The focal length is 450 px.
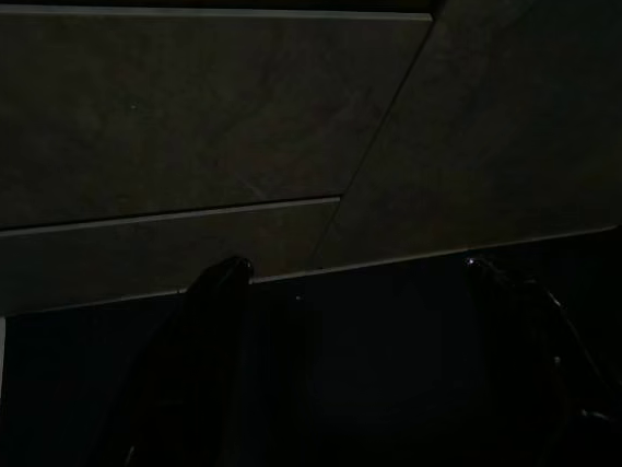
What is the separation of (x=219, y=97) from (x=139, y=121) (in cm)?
6.3

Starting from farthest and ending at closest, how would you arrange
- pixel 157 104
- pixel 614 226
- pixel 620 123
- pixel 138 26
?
pixel 614 226, pixel 620 123, pixel 157 104, pixel 138 26

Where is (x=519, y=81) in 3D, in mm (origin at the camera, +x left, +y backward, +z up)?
(-169, -356, 123)

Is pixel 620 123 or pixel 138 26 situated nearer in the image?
pixel 138 26

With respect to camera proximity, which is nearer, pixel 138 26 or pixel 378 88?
pixel 138 26

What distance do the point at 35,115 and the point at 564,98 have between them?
0.417 m

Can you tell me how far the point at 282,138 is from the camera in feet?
1.269

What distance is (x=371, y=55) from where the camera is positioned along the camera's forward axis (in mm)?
318

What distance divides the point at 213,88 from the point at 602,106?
13.67 inches

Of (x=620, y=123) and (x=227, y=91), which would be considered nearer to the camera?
(x=227, y=91)

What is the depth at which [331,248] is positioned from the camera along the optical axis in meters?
0.640

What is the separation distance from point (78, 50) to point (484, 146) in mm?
350

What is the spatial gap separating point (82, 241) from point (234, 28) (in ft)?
1.083

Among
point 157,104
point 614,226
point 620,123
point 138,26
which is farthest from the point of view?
point 614,226

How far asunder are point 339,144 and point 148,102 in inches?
6.46

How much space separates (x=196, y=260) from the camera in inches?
23.94

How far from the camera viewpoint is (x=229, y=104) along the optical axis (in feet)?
1.119

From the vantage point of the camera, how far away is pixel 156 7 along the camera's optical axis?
249mm

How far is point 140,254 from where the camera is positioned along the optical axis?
555 millimetres

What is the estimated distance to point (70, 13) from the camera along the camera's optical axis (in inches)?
9.32

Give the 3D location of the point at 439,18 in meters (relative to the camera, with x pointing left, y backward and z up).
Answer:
(-0.087, -0.295, 0.145)

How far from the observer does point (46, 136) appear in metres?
0.330

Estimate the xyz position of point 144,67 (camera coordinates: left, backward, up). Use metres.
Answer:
(0.106, -0.287, 0.106)
